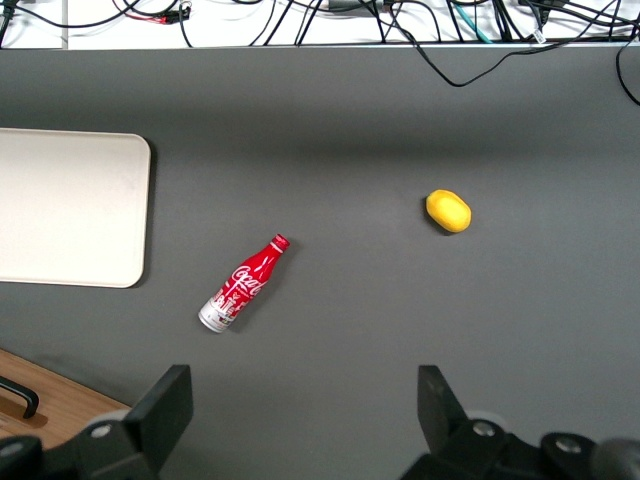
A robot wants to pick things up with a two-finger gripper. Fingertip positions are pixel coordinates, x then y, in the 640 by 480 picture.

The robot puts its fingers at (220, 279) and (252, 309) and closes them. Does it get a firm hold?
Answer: Yes

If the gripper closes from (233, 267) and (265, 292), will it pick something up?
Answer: Yes

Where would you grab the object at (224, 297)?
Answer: [[232, 267], [263, 295]]

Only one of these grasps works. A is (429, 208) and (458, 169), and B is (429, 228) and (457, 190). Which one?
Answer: B

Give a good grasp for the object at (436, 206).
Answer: [[442, 187], [457, 235]]

